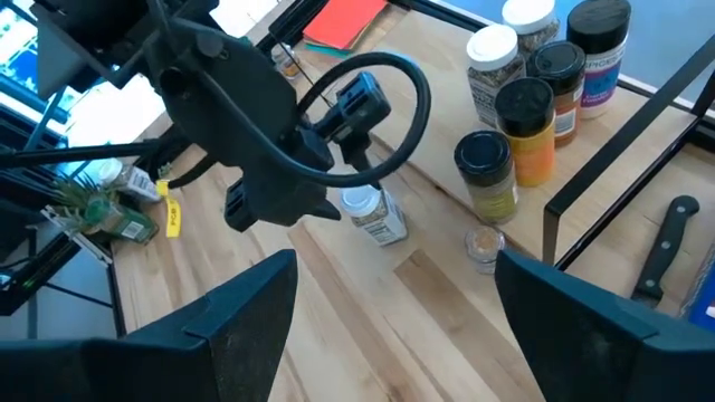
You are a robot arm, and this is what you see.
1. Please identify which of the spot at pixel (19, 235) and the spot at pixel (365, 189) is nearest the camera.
The spot at pixel (365, 189), I think.
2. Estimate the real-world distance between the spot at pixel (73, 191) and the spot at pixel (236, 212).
~537 mm
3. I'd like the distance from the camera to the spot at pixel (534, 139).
298 mm from the camera.
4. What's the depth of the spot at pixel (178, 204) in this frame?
About 680 mm.
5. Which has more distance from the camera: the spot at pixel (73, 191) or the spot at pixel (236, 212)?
The spot at pixel (73, 191) lies farther out.
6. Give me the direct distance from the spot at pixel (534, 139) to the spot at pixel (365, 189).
About 164 mm, straight-line.
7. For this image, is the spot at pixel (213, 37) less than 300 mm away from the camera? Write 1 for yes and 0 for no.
1
